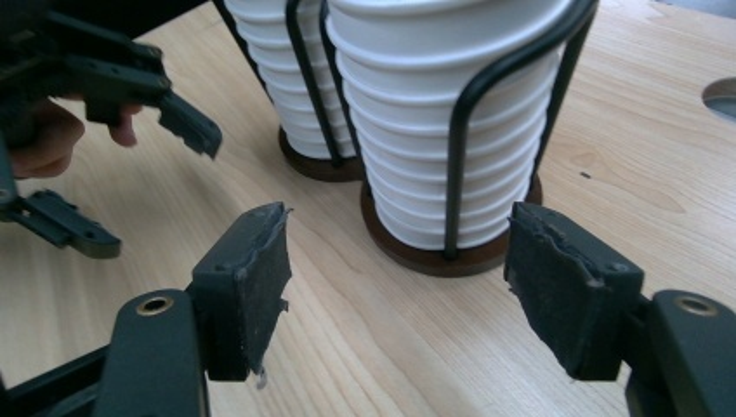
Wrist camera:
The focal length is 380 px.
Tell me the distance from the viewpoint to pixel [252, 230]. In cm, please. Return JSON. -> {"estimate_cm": 8.5}
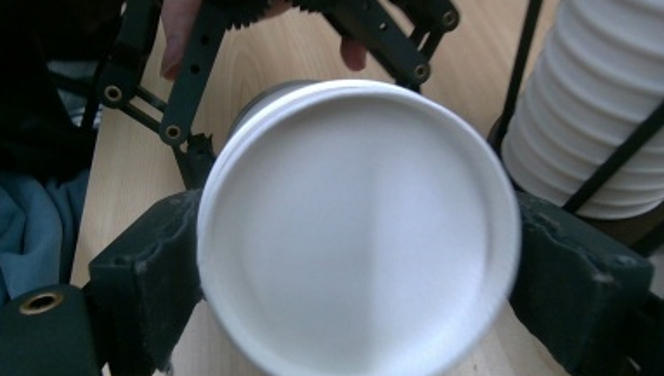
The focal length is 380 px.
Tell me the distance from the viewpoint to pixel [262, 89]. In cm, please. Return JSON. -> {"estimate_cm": 30.7}
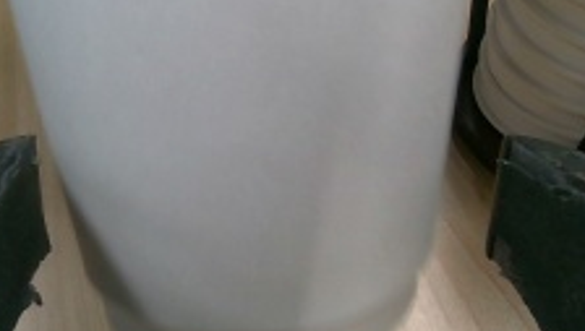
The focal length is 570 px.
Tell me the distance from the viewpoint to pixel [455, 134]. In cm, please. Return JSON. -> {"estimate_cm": 25.4}
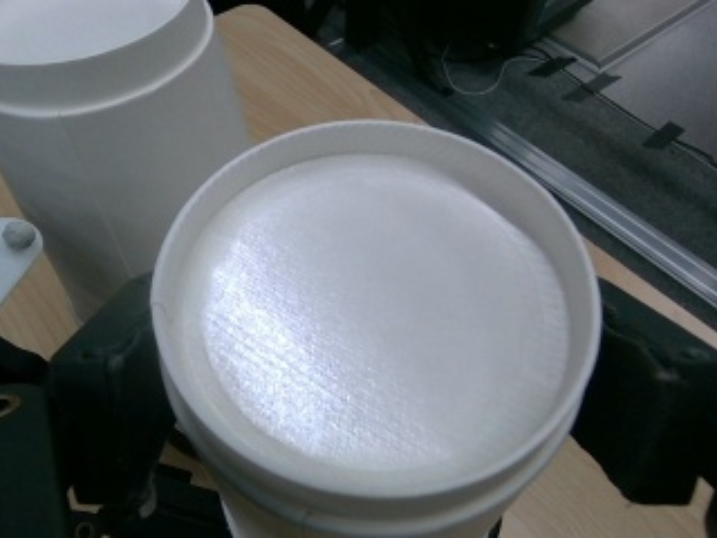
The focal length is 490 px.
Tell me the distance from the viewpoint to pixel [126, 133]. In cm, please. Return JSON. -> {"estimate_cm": 11.7}
